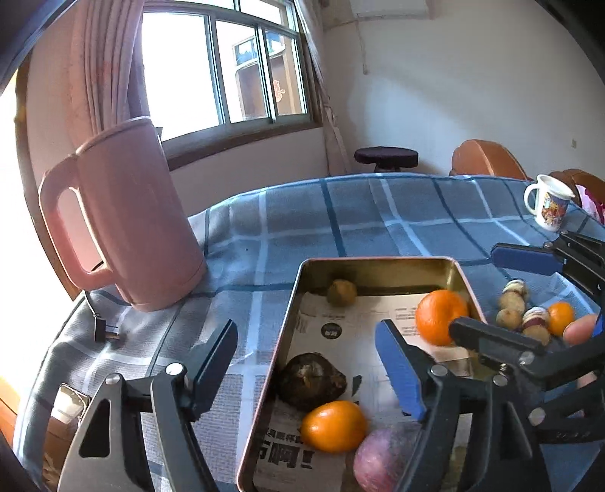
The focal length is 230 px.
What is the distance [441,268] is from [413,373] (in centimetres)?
15.7

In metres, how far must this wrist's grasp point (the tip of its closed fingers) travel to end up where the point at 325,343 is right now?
0.070

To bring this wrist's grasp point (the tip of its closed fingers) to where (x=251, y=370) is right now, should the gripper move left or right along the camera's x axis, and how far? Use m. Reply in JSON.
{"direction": "left", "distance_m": 0.044}

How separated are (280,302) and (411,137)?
98.14 inches

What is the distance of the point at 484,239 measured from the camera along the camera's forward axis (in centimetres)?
28.1

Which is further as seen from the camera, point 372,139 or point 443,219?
point 372,139

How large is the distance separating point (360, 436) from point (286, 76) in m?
2.403

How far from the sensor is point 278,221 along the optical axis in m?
0.345

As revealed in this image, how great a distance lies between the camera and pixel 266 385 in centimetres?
11.8

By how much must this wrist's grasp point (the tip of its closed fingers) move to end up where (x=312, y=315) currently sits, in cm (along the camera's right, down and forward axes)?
(0.8, 1.6, 8.4)

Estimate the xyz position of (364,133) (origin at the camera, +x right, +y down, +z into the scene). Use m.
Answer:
(0.659, -1.399, 2.228)

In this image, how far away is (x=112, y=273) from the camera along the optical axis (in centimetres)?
21.5

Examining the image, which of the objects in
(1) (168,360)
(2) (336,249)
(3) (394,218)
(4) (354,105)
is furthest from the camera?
(4) (354,105)

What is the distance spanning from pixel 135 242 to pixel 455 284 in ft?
1.097

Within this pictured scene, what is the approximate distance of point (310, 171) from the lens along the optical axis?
6.723ft

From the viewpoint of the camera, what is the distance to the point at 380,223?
0.332m

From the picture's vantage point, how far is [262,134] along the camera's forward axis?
1405mm

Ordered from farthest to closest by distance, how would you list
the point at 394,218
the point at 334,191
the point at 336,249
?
the point at 334,191 → the point at 394,218 → the point at 336,249

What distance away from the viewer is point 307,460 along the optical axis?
0.353 feet

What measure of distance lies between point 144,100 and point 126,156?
918mm

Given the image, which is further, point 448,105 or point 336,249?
point 448,105

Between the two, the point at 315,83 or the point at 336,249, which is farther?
the point at 315,83

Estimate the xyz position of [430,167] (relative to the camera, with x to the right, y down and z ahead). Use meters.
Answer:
(1.345, -1.000, 2.084)

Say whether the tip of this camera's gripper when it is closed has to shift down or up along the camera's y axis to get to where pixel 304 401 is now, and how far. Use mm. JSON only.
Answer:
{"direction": "down", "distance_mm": 54}

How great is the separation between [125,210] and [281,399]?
24.0 cm

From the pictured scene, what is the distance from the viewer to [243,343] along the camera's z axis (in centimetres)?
19.8

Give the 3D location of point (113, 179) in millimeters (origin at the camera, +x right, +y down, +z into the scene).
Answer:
(-202, -86, 172)
